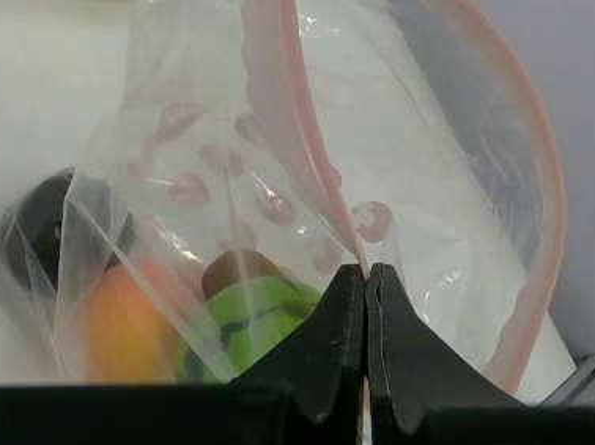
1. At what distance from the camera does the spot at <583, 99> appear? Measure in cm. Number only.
63.7
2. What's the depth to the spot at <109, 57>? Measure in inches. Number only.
18.0
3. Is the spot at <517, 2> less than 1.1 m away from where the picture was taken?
Yes
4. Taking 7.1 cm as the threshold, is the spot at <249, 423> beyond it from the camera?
No
